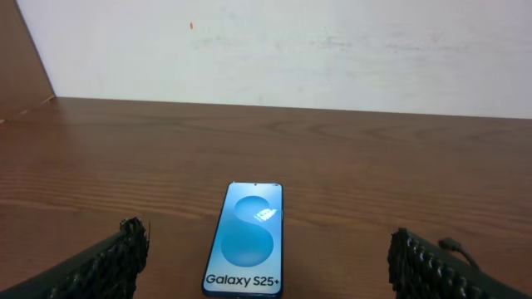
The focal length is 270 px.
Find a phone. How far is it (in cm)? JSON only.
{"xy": [243, 274], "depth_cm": 25.7}
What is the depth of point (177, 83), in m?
0.60
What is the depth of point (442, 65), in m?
0.55
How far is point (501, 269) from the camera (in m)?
0.28
